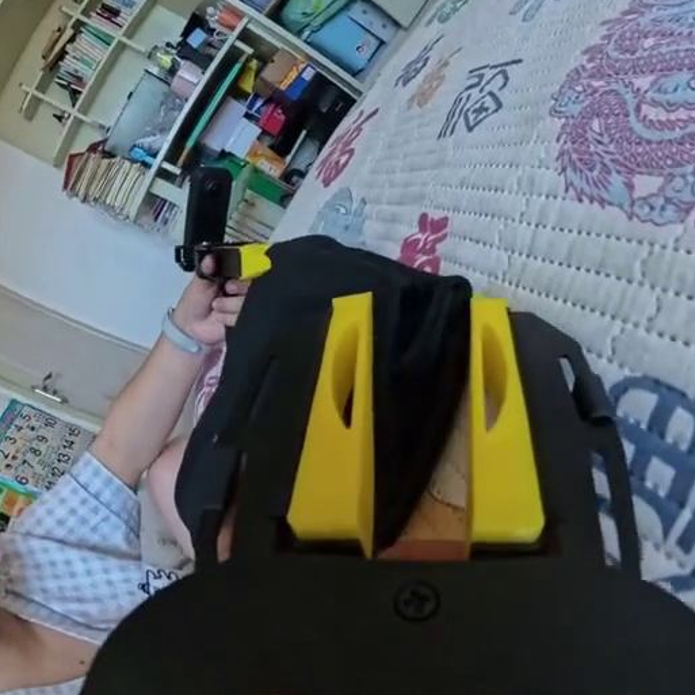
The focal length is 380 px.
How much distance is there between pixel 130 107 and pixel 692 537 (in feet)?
8.494

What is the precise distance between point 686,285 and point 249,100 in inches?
97.14

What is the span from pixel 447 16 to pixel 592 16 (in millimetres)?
302

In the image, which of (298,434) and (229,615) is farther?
(298,434)

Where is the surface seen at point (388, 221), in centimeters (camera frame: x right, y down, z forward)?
(2.8, -9.1, 26.7)

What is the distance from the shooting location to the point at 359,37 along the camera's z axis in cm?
175.9

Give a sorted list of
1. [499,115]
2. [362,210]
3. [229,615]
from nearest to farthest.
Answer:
[229,615] < [499,115] < [362,210]

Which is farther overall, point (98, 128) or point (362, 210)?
point (98, 128)

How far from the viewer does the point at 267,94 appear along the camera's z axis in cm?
187.8

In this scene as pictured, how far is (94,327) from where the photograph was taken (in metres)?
2.433

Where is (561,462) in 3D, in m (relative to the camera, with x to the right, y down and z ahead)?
(0.040, 0.023, 0.065)

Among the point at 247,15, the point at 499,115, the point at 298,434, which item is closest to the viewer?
the point at 298,434

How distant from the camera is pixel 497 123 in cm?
18.3

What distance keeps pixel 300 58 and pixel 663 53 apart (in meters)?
2.101

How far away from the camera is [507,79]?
18.7cm

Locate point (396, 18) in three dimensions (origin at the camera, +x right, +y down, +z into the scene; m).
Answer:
(0.195, -1.829, 1.626)

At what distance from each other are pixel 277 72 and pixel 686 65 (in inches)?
82.38

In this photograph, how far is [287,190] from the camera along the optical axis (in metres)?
2.223

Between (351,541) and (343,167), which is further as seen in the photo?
(343,167)

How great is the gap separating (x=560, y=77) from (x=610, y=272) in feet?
0.420

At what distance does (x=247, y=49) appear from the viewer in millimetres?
1604

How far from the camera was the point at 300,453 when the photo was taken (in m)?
0.076

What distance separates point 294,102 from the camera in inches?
68.75
